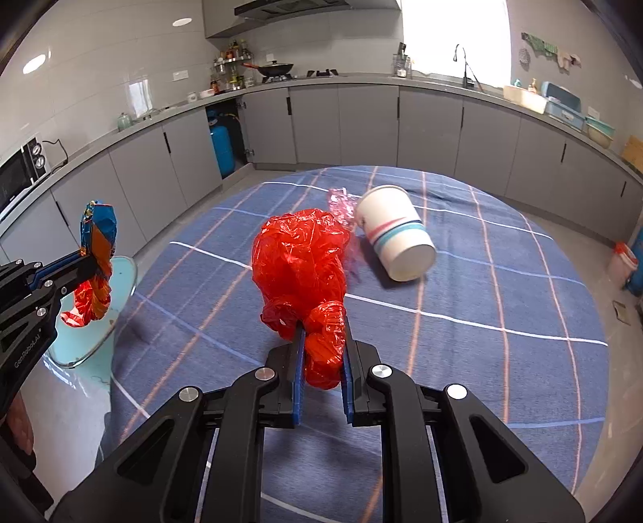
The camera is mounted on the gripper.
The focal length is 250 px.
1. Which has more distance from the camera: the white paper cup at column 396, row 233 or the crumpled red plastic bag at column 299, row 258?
The white paper cup is further away.
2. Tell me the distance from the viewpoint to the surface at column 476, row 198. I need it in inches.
Roughly 13.5 in from the viewpoint.
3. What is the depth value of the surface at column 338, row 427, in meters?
I'd say 0.144 m.
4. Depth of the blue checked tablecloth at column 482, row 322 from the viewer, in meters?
0.191 m.
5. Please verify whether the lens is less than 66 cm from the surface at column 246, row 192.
Yes.
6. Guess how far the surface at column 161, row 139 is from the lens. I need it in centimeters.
Depth: 115.8 cm.
